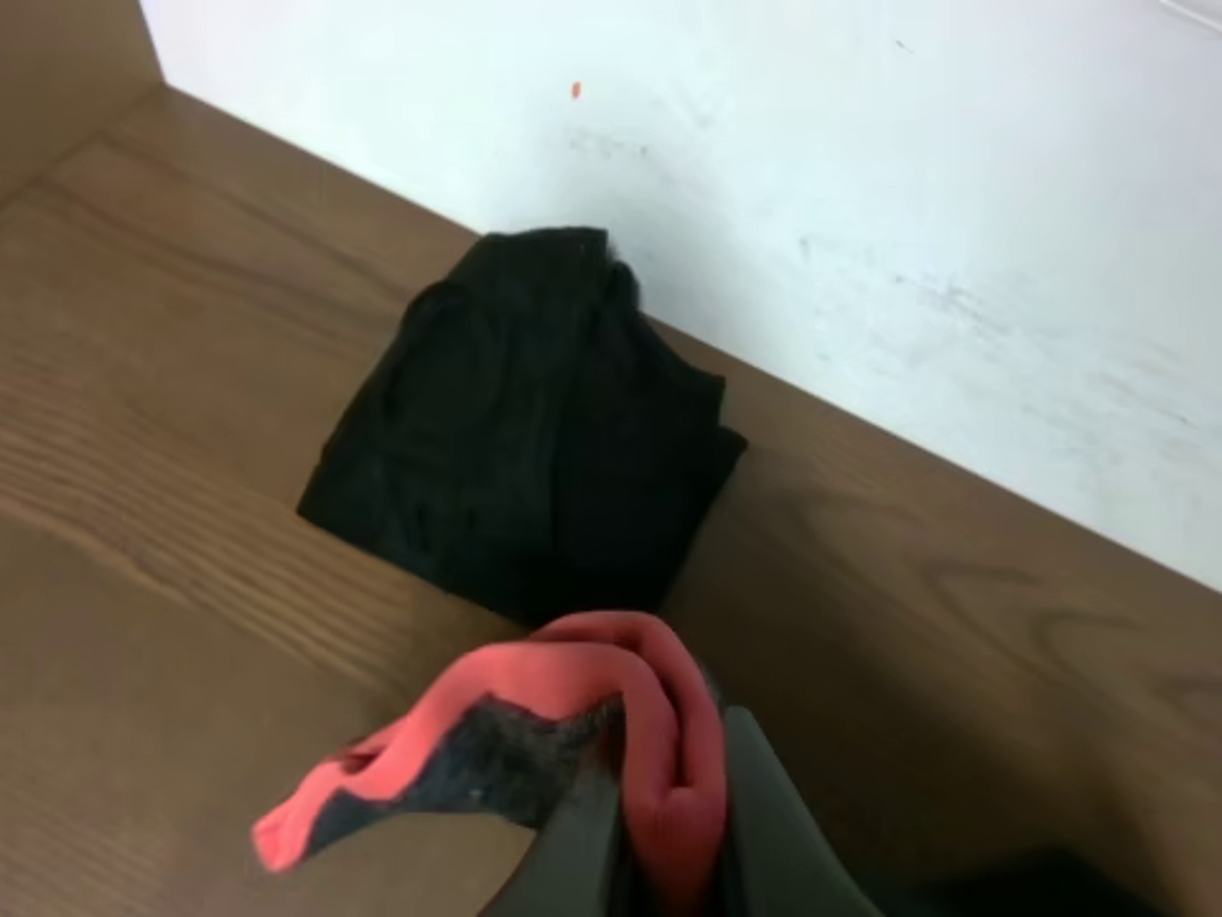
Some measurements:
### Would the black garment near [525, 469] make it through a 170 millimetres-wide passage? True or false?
false

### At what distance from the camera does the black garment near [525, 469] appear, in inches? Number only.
19.4

